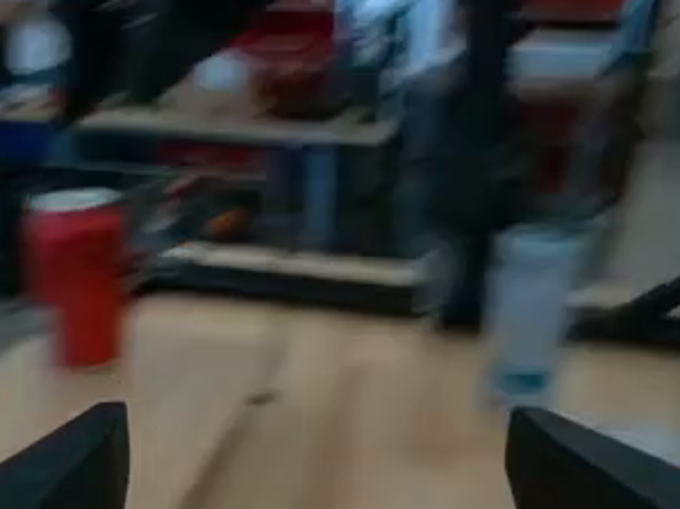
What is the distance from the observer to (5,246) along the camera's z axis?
317.5 cm

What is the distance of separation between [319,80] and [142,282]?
2.406 m

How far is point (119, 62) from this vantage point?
43.7cm

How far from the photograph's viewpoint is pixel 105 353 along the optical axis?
0.516m

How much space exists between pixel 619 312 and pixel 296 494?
433 millimetres

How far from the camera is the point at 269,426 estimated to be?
0.551 metres

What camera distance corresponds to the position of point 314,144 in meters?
3.023

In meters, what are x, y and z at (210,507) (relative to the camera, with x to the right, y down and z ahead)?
(-0.082, 0.160, 0.447)

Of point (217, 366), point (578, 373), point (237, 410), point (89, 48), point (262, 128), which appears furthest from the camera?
point (262, 128)

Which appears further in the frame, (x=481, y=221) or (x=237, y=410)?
(x=481, y=221)

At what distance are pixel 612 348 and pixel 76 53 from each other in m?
0.567

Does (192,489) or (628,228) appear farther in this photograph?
(628,228)

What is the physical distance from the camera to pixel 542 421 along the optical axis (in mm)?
103

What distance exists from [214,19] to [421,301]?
48.6 cm

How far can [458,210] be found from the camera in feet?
2.361

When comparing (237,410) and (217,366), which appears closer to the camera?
(237,410)

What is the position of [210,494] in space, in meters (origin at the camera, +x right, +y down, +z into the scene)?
(-0.084, 0.156, 0.461)

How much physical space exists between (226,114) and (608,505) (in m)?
3.085

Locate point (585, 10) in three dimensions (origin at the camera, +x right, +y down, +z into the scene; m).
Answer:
(1.066, -1.065, 3.446)

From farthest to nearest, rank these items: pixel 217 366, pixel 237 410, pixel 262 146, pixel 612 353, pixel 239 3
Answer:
pixel 262 146
pixel 612 353
pixel 217 366
pixel 237 410
pixel 239 3

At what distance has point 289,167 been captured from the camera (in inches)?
127.72

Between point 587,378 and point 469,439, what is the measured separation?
17.4cm

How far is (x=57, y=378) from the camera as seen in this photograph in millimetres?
504
